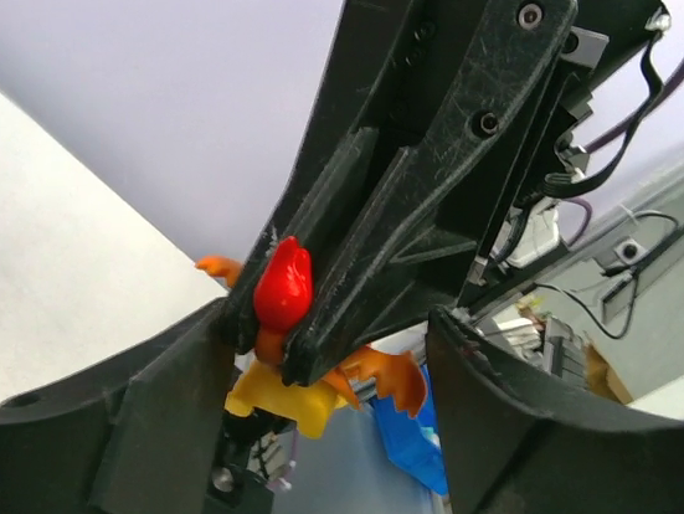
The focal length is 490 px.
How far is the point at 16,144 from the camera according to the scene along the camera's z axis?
2.105 feet

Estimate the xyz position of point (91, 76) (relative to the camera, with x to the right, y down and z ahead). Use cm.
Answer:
(-37.2, -26.8, 72.0)

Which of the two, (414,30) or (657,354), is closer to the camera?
(414,30)

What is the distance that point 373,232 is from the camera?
12.4 centimetres

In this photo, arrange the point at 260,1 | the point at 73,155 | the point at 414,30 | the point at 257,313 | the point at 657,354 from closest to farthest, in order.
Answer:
the point at 257,313, the point at 414,30, the point at 260,1, the point at 73,155, the point at 657,354

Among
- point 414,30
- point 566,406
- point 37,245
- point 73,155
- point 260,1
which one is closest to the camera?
point 566,406

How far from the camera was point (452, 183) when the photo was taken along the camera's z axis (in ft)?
0.417

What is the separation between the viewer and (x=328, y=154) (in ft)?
0.443

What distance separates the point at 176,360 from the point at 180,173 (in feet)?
2.434

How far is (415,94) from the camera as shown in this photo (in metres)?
0.150

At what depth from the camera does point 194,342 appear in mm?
109

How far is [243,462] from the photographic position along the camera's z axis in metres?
0.605

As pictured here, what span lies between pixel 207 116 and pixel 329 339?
2.292 ft

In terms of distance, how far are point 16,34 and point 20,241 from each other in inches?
13.75

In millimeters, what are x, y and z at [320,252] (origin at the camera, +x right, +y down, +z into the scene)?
(-6, -1, 134)

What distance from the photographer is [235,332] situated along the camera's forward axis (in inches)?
4.79

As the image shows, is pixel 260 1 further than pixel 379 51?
Yes

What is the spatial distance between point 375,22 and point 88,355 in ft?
1.694

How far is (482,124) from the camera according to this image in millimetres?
127

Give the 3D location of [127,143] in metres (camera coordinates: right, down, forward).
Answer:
(-0.337, -0.179, 0.765)

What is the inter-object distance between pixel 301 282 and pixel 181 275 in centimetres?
69.0

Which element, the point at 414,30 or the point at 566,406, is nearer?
the point at 566,406

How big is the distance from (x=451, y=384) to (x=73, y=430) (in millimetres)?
78
